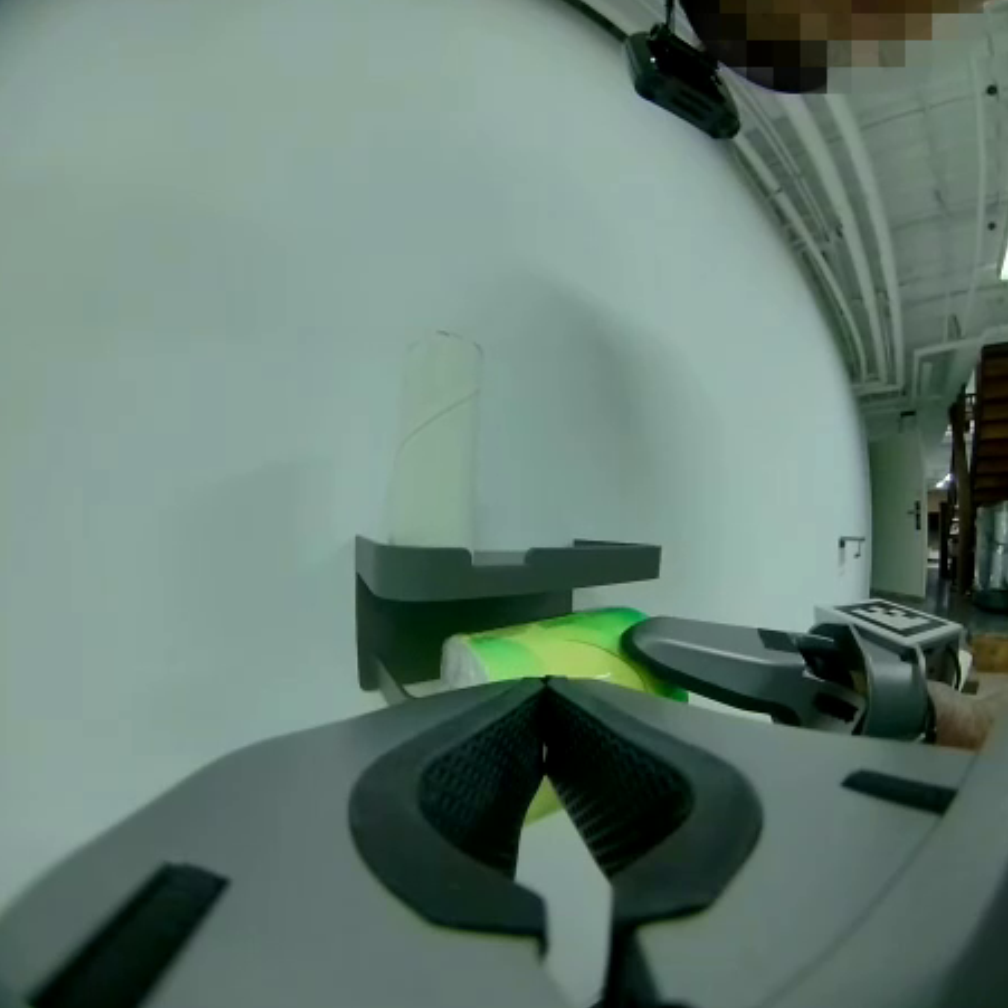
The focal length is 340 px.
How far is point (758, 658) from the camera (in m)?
0.124
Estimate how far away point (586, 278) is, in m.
0.301
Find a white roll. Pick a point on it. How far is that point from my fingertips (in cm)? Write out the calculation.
Where the fingertips would meet: pixel (570, 661), depth ≈ 11.0 cm
White roll: pixel (436, 463), depth ≈ 13.7 cm
Forward = object depth - fingertip depth = 13.7 - 11.0 = 2.7 cm
Right of the fingertips ≈ -5.4 cm
Down from the fingertips ≈ -7.1 cm
Total distance = √(forward² + right² + down²) = √(2.7² + (-5.4)² + (-7.1)²) = 9.3 cm
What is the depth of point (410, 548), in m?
0.118
